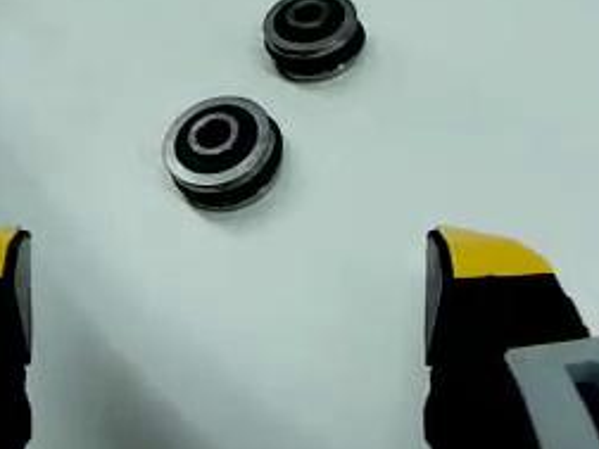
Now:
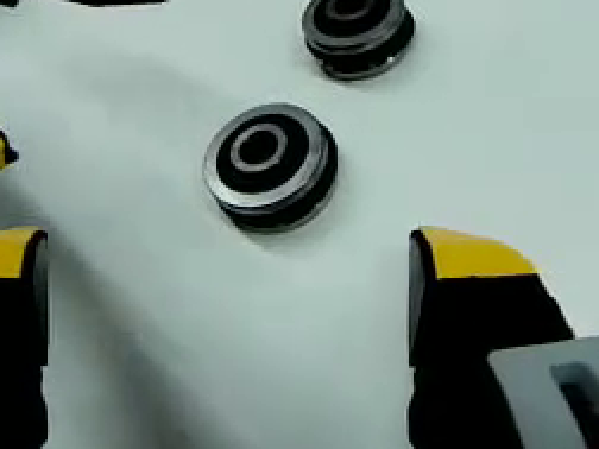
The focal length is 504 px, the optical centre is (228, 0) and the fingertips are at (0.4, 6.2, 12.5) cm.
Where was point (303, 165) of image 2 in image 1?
[251, 152]
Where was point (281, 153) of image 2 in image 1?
[233, 140]
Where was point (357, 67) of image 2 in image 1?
[310, 70]
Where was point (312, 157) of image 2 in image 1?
[260, 147]
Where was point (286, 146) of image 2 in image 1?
[238, 134]
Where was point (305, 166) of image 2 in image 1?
[252, 154]
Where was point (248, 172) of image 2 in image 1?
[202, 154]
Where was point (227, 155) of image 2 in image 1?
[184, 138]
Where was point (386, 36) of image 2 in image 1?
[338, 46]
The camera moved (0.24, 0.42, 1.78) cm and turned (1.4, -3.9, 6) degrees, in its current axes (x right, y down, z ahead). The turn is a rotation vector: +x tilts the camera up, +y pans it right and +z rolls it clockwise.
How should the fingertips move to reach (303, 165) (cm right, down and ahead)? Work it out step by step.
Same point in image 1: (251, 152)
Lens distortion: small
Without the rotation = (251, 152) rotated by (-1.4, 3.9, -6) degrees = (302, 161)
Shift in y = 161 − 165 = -4 px, too small to triangulate
Estimated depth ≈ 14.3 cm
Right of the camera ≈ 2.2 cm
Down from the camera ≈ 4.9 cm
Offset = (right, down, depth) − fingertips = (2.2, 4.9, 14.3) − (0.4, 6.2, 12.5) = (1.8, -1.3, 1.8) cm
Between the fingers? no
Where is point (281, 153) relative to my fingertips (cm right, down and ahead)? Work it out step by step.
Same point in image 1: (233, 140)
Lens distortion: small
Without the rotation = (233, 140) rotated by (-1.4, 3.9, -6) degrees = (283, 151)
Shift in x = 283 − 281 = 2 px, too small to triangulate
Estimated depth ≈ 14.7 cm
Right of the camera = (x − centre x) × depth / focal length = (281 − 228) × 14.7 / 504 = 1.5 cm
Down from the camera = (y − centre y) × depth / focal length = (153 − 0) × 14.7 / 504 = 4.5 cm
Offset = (right, down, depth) − fingertips = (1.5, 4.5, 14.7) − (0.4, 6.2, 12.5) = (1.1, -1.7, 2.2) cm
Between the fingers? no
